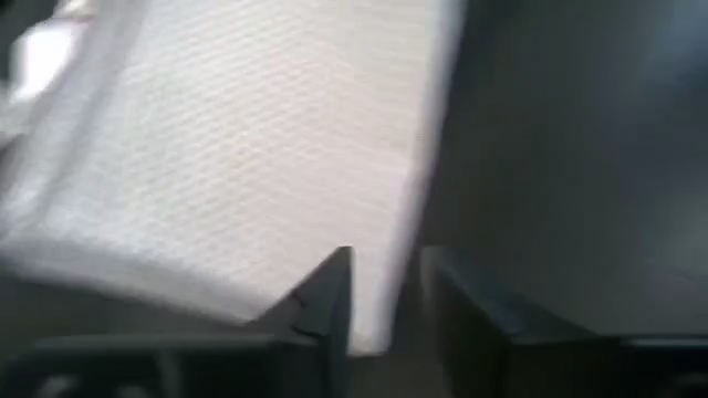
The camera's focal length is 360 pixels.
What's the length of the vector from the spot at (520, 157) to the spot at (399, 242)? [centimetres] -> approx 9.0 cm
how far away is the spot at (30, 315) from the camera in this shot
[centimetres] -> The camera is 16.2 cm from the spot at (30, 315).
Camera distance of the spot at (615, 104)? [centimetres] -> I'd say 22.1 cm.
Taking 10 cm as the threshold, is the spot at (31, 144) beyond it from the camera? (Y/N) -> Y.
